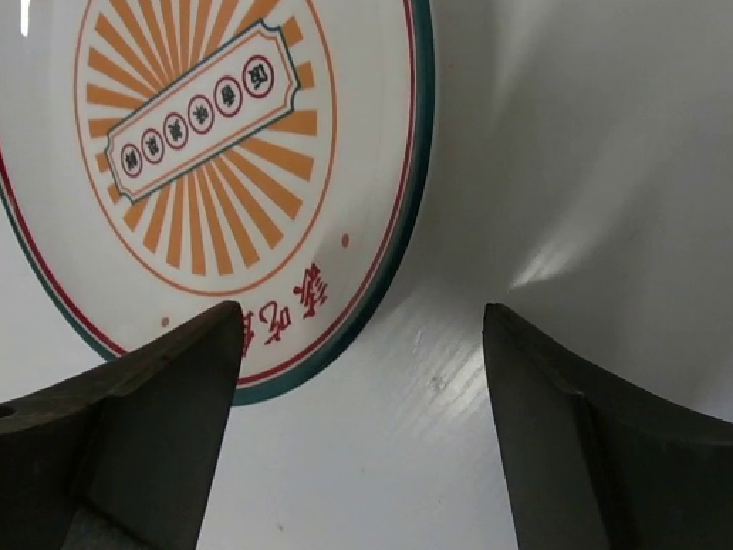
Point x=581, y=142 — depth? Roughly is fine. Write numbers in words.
one hundred twenty-seven millimetres

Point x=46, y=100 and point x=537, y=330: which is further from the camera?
point x=46, y=100

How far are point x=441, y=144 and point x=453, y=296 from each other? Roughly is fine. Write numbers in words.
forty-two millimetres

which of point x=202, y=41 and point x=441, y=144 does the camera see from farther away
point x=202, y=41

